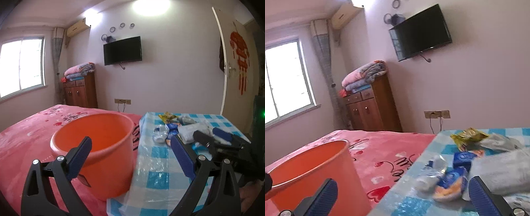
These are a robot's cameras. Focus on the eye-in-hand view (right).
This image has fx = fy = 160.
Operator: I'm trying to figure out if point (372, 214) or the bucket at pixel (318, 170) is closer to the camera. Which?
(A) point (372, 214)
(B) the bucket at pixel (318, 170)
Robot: (B) the bucket at pixel (318, 170)
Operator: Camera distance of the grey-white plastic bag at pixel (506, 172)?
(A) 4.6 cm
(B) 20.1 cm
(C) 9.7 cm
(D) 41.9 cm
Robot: (B) 20.1 cm
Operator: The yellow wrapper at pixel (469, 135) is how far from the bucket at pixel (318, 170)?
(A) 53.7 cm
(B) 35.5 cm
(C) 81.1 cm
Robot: (B) 35.5 cm
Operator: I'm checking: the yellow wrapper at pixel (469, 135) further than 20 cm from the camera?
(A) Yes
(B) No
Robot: (A) Yes
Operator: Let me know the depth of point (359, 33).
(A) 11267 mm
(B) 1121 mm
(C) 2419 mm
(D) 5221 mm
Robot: (C) 2419 mm
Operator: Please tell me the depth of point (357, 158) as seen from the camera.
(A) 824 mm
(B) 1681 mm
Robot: (A) 824 mm
